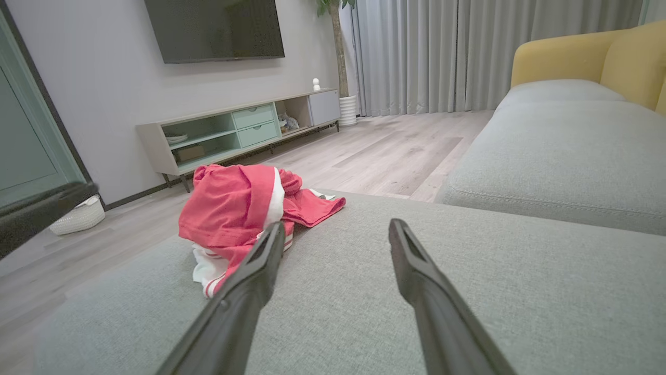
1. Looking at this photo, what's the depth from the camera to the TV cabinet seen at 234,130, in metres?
around 2.05 meters
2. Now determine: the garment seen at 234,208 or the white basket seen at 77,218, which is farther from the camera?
the white basket
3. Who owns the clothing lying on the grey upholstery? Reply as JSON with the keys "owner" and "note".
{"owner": null, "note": "The photo doesn't show who it belongs to."}
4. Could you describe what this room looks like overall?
It's a tidy living room with a pale wood floor, a wall-mounted TV above a low cabinet, and long grey curtains beside a potted plant. In the foreground, a crumpled red and white garment lies on a grey upholstered surface, with gripper fingers reaching over it. A sofa with a yellow back and grey cushions is on the right.
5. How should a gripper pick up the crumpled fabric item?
Pinch a raised fold and lift gently.
